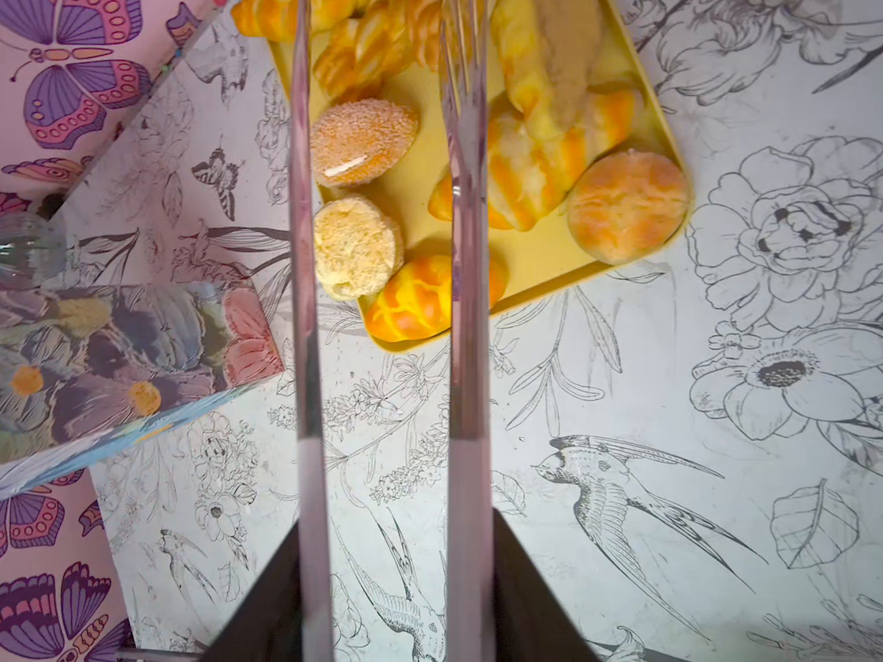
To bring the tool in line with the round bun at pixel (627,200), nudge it right.
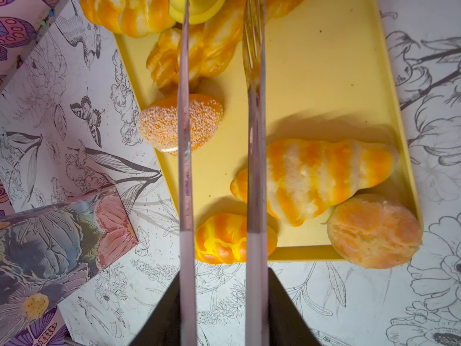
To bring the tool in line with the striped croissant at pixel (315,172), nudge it right.
